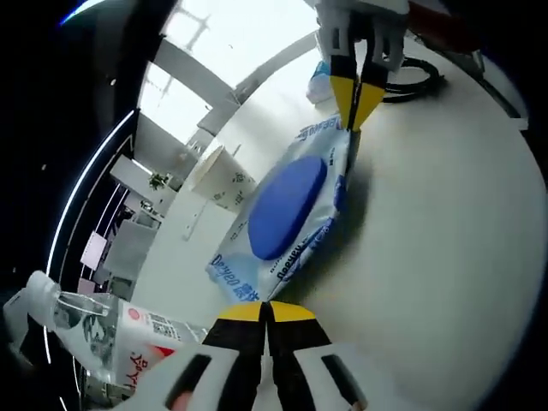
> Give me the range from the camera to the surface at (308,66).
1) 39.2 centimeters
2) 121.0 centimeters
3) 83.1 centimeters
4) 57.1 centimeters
4
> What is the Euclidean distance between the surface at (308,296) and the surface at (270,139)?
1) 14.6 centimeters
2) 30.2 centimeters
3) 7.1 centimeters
2
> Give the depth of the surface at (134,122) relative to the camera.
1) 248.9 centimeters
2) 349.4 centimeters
2
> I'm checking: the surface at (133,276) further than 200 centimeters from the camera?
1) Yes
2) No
2
